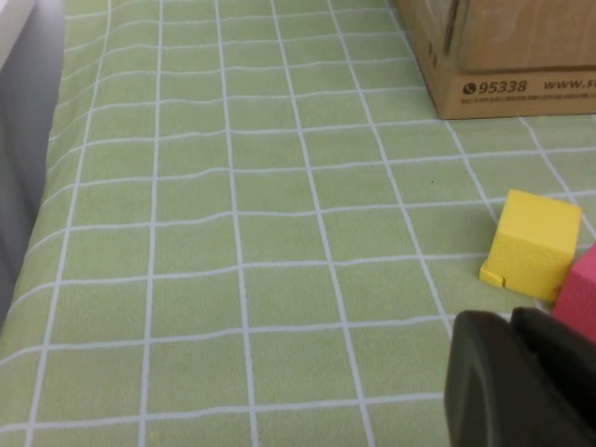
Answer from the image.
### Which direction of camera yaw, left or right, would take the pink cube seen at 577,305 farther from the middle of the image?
Left

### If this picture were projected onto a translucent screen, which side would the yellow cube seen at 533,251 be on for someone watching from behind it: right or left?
Left

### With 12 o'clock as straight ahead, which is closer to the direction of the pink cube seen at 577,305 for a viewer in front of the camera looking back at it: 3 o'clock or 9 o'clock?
9 o'clock

